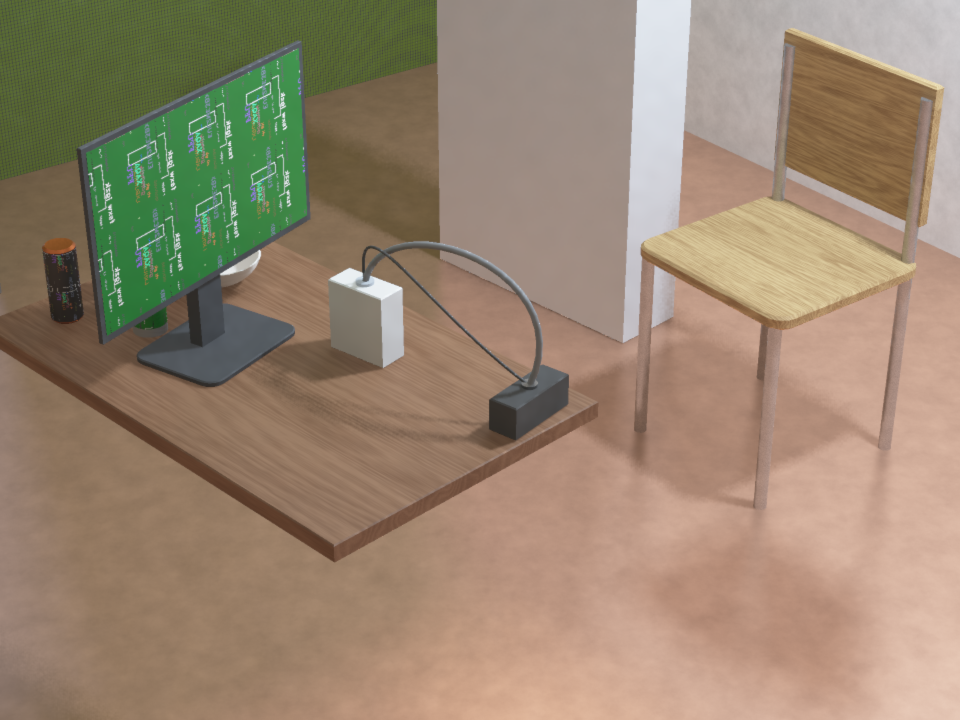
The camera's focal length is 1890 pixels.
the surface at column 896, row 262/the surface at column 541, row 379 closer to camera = the surface at column 541, row 379
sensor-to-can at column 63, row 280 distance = 9.9 feet
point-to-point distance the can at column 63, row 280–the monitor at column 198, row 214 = 1.0 feet
